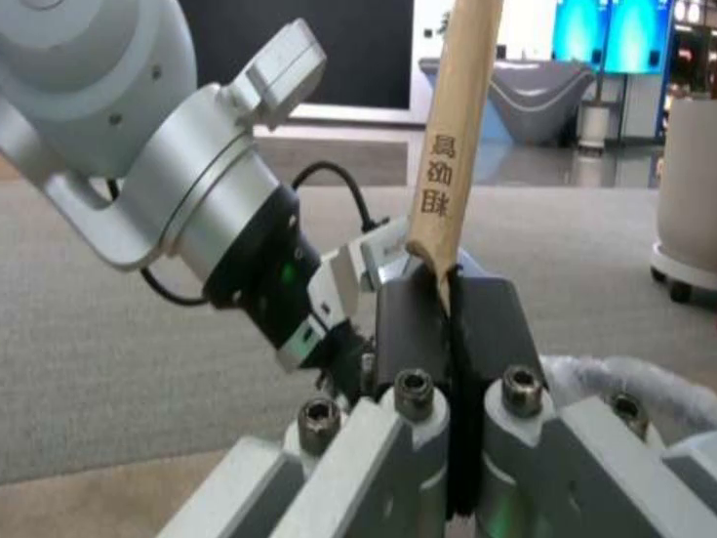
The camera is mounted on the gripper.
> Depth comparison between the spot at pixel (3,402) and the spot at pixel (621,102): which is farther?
the spot at pixel (621,102)
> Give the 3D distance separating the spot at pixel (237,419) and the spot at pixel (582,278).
1.36 m
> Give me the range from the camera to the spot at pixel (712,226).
1.42 m
